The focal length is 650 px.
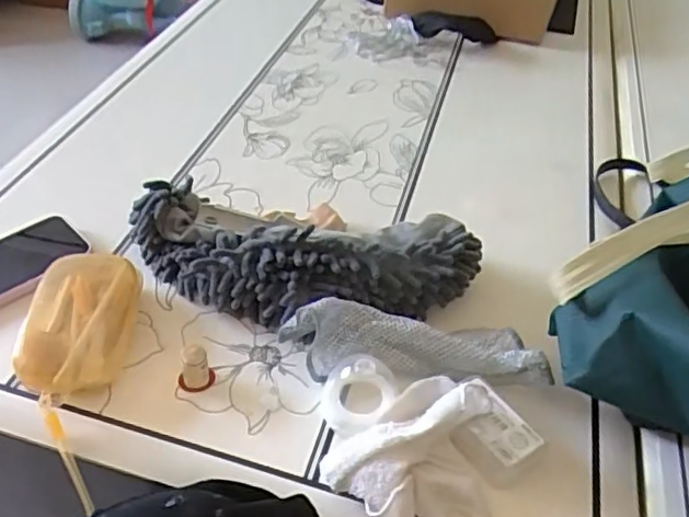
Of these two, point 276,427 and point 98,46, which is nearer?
point 276,427

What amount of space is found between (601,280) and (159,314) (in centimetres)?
37.3

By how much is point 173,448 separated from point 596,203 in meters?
0.56

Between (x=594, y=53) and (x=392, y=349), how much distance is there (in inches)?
29.35

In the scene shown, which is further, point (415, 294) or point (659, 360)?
point (415, 294)

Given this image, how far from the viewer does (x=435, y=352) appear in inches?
21.36

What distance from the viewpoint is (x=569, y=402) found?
1.779 ft

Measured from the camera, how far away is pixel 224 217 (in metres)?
0.63

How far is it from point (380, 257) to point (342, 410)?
0.14 meters

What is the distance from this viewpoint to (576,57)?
3.457ft

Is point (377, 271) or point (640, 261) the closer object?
point (640, 261)

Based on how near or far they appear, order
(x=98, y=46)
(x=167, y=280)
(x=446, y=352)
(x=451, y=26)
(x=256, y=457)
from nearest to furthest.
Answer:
(x=256, y=457)
(x=446, y=352)
(x=167, y=280)
(x=451, y=26)
(x=98, y=46)

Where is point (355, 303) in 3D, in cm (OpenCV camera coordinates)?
(0.9, 3.8, 54.9)

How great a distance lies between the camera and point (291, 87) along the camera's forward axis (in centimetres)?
93.1

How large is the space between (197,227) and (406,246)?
19.7cm

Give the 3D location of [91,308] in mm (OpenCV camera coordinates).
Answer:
(-219, 43, 553)

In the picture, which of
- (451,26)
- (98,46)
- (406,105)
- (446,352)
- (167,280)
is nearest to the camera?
(446,352)

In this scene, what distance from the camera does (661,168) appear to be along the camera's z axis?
72.5 cm

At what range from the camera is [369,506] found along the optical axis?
441 mm

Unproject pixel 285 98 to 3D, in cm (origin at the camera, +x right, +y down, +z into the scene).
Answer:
(-8.3, -22.6, 91.6)

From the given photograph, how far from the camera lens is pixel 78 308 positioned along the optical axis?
1.820 ft

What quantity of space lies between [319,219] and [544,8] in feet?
2.37

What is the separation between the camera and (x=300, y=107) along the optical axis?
90.2cm
